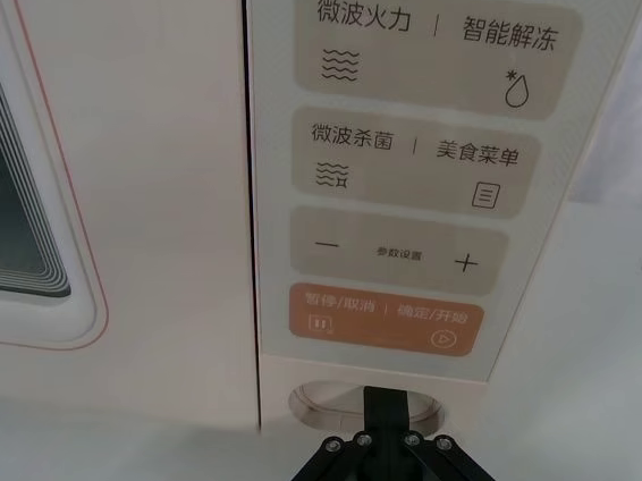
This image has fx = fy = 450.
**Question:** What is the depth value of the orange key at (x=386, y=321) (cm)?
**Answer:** 13.7 centimeters

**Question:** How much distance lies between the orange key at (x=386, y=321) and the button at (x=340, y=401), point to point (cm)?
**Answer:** 4.7 centimeters

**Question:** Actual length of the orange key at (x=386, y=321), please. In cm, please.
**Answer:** 5.8 centimeters

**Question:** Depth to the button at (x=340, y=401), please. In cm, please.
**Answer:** 16.5 centimeters

